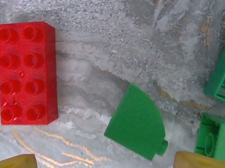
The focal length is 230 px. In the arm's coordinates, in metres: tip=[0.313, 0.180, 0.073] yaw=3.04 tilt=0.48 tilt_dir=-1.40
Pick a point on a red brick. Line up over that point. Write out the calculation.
Red brick: pixel (26, 73)
Going straight down, the gripper lands at: (112, 146)
Gap right in the image ≈ -0.053 m
Gap up in the image ≈ 0.041 m
Image right, in the arm's axes = (cos(yaw), sin(yaw)) = (cos(3.04), sin(3.04)) = (-0.995, 0.101)
Image up, in the arm's axes = (-sin(yaw), cos(yaw)) = (-0.101, -0.995)
Move = gap right × image right + gap up × image up = -0.053 × (-0.995, 0.101) + 0.041 × (-0.101, -0.995) = (0.049, -0.046) m
New position = tip + move = (0.313, 0.180) + (0.049, -0.046) = (0.362, 0.134) m
Distance to move = √(0.049² + (-0.046)²) = 0.067 m
Lined up before moving (within 0.02 m)? 0.067 ≥ 0.02, so no
